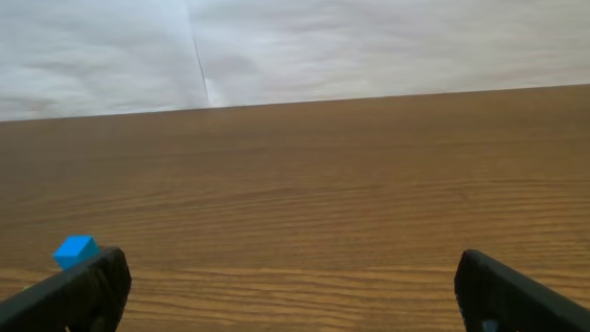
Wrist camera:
If I'm looking through this camera, how far away is pixel (305,40)? Answer in centimetres.
57.8 centimeters.
Depth reading at pixel (559,1)? Answer in centimetres.
51.8 centimeters.
which is deeper pixel (333,133) or pixel (117,132)
Pixel (117,132).
